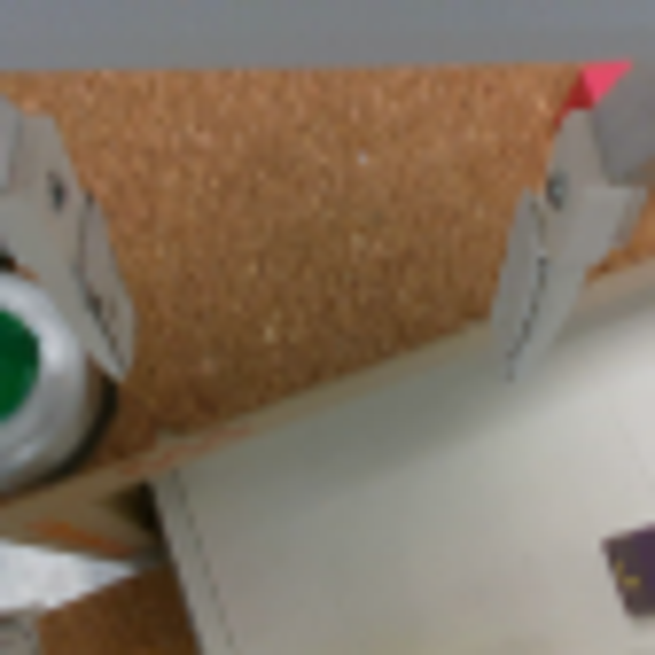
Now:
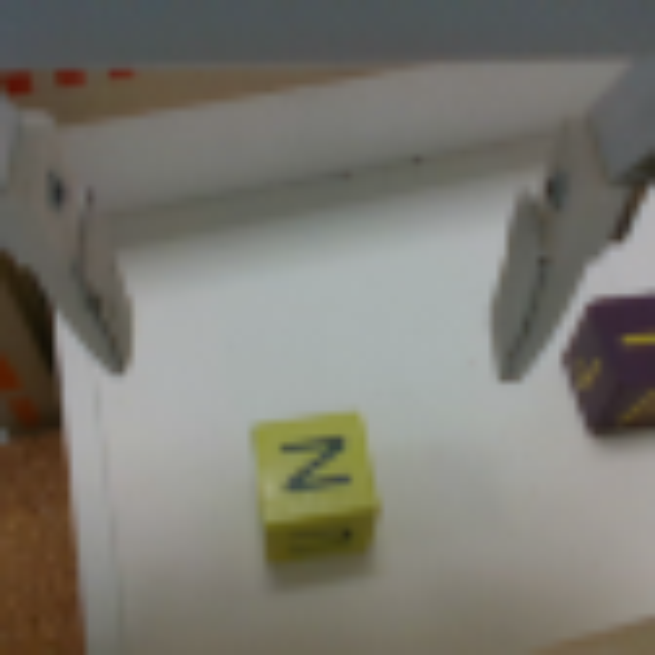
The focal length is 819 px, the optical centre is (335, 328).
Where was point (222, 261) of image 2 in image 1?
[312, 483]
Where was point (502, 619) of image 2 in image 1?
out of view
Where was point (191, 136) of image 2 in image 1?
hidden
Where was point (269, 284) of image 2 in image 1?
[356, 502]
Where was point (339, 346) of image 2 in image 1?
[425, 559]
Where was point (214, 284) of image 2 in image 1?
[309, 509]
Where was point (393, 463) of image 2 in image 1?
out of view
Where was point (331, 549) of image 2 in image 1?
out of view
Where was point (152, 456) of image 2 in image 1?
out of view
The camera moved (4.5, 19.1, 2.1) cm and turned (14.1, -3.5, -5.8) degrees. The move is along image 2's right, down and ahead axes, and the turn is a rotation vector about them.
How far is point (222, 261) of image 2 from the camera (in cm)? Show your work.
Match in image 1: (312, 483)
Lens distortion: small
With the camera's turn undone = (312, 483) rotated by (-14.1, 3.5, 5.8) degrees = (335, 705)
Disparity in y = 705 − 261 = 444 px
Pixels from centre = 705 − 328 = 377 px
Depth = (focal length × move down − pixels from centre × move ahead) ÷ disparity = (819 × 19.1 − 377 × 2.1) ÷ 444 = (15642.9 − 791.7) ÷ 444 = 14851.2 ÷ 444 = 33.4 cm
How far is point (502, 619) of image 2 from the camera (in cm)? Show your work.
Match in image 1: out of view, so can't triangulate
Depth ≈ 26.1 cm
